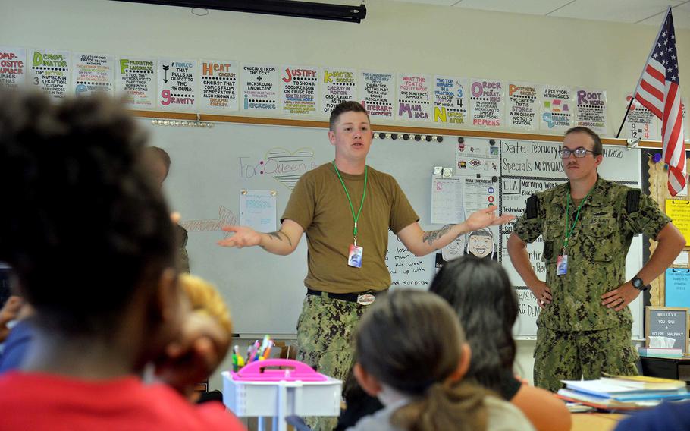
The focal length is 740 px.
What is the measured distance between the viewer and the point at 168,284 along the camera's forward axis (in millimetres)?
721

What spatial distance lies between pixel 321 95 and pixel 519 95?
151 centimetres

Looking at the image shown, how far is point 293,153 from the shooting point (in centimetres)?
505

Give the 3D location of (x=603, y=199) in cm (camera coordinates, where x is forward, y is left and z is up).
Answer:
(394, -137, 8)

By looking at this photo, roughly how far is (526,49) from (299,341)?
10.6ft

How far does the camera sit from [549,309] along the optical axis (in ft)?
13.2

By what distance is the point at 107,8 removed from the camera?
489 cm

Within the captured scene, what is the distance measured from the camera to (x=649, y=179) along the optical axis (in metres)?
5.63

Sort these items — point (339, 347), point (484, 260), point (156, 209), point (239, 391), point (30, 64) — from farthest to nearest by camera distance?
1. point (30, 64)
2. point (339, 347)
3. point (239, 391)
4. point (484, 260)
5. point (156, 209)

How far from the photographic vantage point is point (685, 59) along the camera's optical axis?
19.3 feet

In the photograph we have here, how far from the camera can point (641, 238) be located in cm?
554

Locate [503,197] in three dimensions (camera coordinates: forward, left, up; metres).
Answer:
(5.44, -1.16, 0.13)

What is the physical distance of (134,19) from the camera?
4.92m

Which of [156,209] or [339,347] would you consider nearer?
[156,209]

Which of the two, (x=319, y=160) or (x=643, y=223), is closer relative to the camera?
(x=643, y=223)

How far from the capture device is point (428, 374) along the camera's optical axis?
4.05 feet

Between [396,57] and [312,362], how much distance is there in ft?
8.90

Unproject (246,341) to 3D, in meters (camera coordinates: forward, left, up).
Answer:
(4.96, 0.66, -0.84)

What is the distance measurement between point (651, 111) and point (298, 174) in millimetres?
2660

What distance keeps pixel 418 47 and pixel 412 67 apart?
155 millimetres

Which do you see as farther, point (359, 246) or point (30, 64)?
point (30, 64)

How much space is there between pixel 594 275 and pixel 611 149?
6.72 ft

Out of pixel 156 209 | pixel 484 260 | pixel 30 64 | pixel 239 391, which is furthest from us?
pixel 30 64
